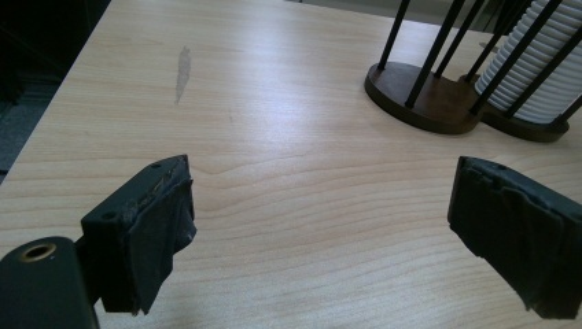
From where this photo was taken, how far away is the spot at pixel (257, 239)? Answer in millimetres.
Approximately 137 millimetres
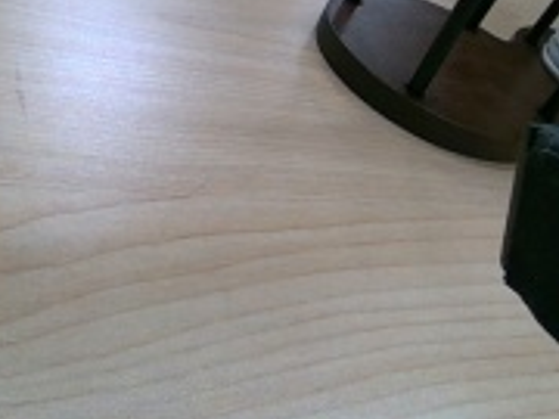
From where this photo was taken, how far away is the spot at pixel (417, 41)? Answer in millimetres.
Approximately 290 millimetres
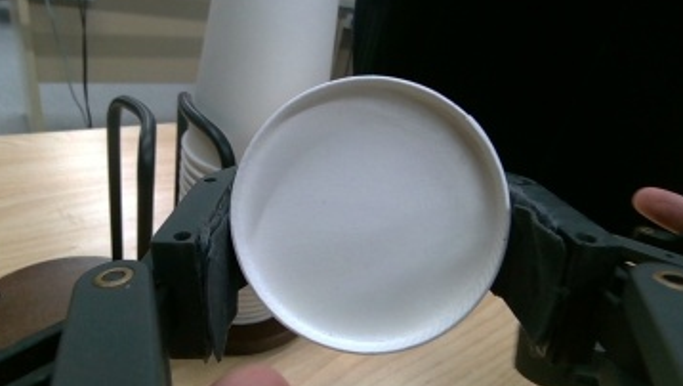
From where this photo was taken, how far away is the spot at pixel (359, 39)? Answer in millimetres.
Approximately 1553 millimetres
